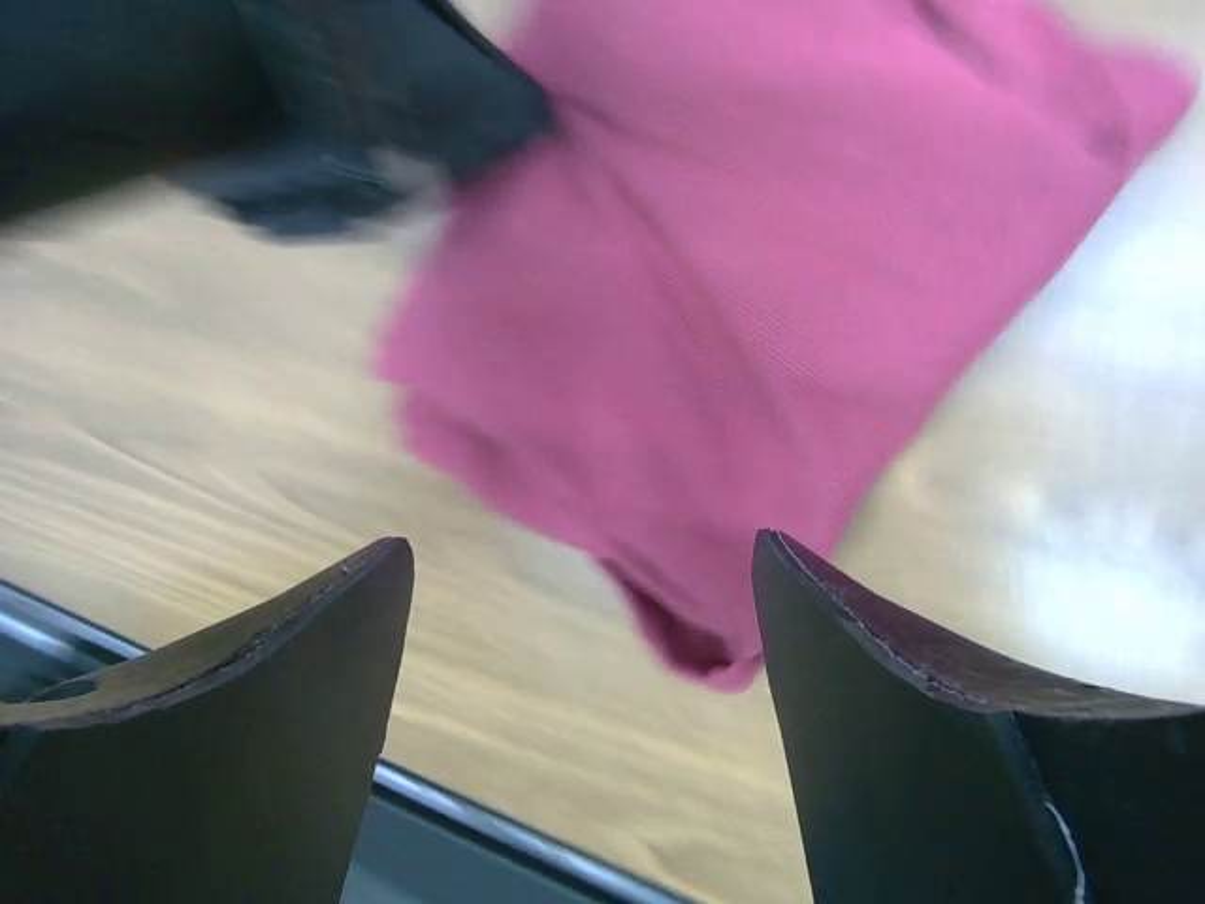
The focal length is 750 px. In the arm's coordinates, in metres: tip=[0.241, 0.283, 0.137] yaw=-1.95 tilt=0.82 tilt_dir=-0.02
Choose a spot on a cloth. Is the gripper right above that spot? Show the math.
Cloth: pixel (671, 338)
Spot straight below the gripper: (710, 475)
Gap right in the image ~ -0.013 m
Gap up in the image ~ 0.046 m
Image right, in the arm's axes = (cos(yaw), sin(yaw)) = (cos(-1.95), sin(-1.95)) = (-0.370, -0.929)
Image up, in the arm's axes = (-sin(yaw), cos(yaw)) = (0.929, -0.370)
Move = gap right * image right + gap up * image up = -0.013 * (-0.370, -0.929) + 0.046 * (0.929, -0.370) = (0.048, -0.005) m
Goal = tip + move = (0.241, 0.283) + (0.048, -0.005) = (0.289, 0.278) m
Distance to move = sqrt(0.048**2 + (-0.005)**2) = 0.048 m
Lined up (within 0.02 m)? 0.048 >= 0.02, so no
